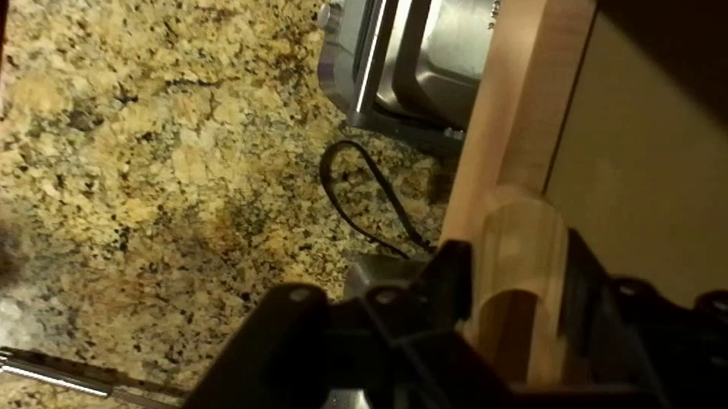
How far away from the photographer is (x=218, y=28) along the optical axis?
65.3cm

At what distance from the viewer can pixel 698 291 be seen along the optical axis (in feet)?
0.72

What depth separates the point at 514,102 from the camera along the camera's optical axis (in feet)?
0.63

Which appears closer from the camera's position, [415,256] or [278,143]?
[278,143]

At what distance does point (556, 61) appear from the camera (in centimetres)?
18.8

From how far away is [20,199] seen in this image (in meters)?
0.65

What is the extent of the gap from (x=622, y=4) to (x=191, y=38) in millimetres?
553

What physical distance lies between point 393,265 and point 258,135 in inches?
8.97

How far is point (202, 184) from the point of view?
679mm

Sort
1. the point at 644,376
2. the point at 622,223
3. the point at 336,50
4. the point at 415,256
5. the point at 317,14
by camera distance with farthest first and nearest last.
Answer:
the point at 415,256, the point at 317,14, the point at 336,50, the point at 622,223, the point at 644,376

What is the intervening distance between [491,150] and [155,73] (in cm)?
54.4

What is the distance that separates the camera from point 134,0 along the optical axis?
635 mm

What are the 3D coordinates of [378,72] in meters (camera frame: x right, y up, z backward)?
(0.014, 0.116, -0.494)

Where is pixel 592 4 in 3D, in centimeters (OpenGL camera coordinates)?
(7.8, 6.8, -18.7)

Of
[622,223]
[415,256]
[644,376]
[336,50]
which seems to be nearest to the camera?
[644,376]

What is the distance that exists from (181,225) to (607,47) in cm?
58.2

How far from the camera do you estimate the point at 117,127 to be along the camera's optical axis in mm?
654

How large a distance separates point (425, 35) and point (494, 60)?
0.34 metres

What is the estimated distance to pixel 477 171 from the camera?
21.0 centimetres

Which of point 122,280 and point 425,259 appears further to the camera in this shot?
point 425,259

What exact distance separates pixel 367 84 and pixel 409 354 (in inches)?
16.27

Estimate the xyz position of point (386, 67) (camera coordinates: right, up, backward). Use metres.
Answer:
(0.022, 0.133, -0.542)

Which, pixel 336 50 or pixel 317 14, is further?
pixel 317 14
